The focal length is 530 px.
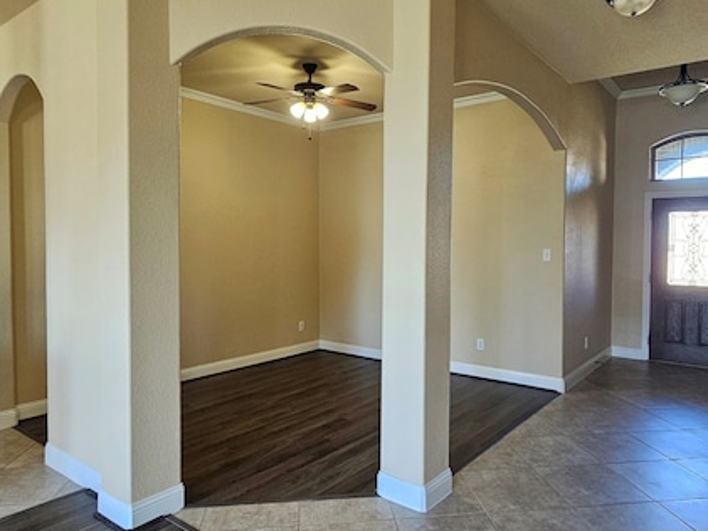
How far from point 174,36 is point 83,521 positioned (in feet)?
8.49

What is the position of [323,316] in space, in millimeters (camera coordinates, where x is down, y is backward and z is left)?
(689, -7120, 414)

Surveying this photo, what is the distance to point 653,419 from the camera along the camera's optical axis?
447 centimetres

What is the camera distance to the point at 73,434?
3.20 m

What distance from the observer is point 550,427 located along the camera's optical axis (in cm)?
425

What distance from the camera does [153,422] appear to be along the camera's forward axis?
2.74 metres

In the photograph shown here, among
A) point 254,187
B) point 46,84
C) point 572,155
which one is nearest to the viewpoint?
point 46,84

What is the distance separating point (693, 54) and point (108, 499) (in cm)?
507

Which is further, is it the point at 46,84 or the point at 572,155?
the point at 572,155

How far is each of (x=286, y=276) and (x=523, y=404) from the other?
10.5ft

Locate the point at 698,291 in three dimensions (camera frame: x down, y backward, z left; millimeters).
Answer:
(302, -6315, -3992)

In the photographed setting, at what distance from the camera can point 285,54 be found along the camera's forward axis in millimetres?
4362

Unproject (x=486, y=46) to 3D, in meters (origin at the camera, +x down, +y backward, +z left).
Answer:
(-1.43, -3.50, -0.86)

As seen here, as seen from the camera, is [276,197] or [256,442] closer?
[256,442]

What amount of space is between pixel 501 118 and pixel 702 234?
284 cm

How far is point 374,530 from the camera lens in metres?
2.70

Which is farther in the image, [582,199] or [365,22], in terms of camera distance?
[582,199]

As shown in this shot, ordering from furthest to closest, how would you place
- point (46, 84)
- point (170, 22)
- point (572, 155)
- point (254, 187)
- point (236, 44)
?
point (254, 187) → point (572, 155) → point (236, 44) → point (46, 84) → point (170, 22)

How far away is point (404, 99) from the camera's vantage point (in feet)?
9.54

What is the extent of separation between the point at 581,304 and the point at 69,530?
502 cm

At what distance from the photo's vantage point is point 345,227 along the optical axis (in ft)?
22.5

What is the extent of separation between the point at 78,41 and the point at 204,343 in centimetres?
343

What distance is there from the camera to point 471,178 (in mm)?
5859
